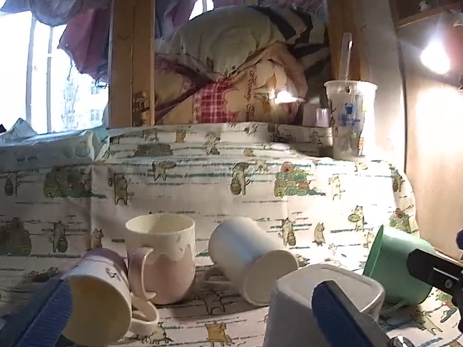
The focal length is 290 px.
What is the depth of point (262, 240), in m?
0.32
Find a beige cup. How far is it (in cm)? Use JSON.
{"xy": [162, 241], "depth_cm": 29.5}
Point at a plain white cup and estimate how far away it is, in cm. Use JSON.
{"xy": [252, 260], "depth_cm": 29.4}
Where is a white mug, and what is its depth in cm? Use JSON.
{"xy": [103, 300], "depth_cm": 23.3}
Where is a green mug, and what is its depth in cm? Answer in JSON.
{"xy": [385, 264], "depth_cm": 25.7}
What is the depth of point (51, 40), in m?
1.52
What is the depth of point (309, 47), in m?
0.70
